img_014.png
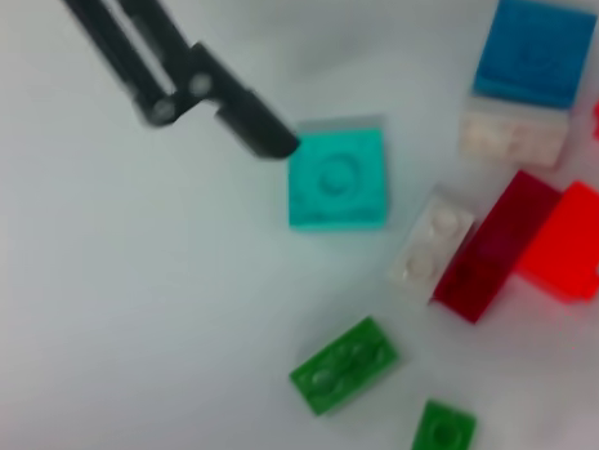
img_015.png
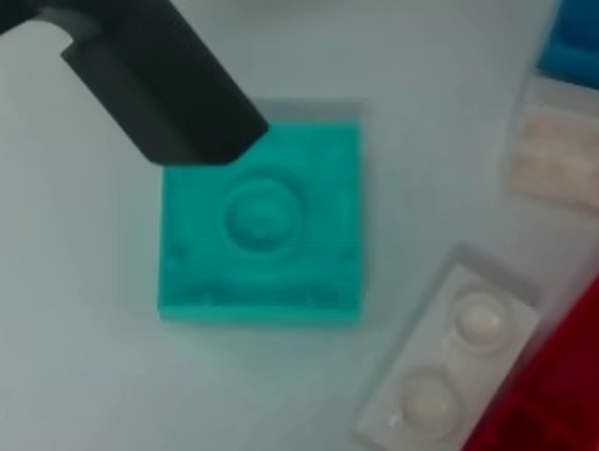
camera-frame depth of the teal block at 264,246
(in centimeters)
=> 20.2 centimetres
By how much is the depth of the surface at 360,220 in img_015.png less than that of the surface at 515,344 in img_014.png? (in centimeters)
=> 4.6 centimetres
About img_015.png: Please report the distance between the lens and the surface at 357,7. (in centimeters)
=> 22.2 centimetres
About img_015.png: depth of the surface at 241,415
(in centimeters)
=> 20.3 centimetres
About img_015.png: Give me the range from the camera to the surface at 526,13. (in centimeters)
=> 22.4 centimetres
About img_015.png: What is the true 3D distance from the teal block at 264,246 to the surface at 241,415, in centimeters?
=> 2.7 centimetres
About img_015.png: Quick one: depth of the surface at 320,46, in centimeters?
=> 22.0 centimetres
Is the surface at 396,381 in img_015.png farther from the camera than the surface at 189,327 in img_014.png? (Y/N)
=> N
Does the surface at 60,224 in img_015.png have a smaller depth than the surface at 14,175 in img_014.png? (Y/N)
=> Y
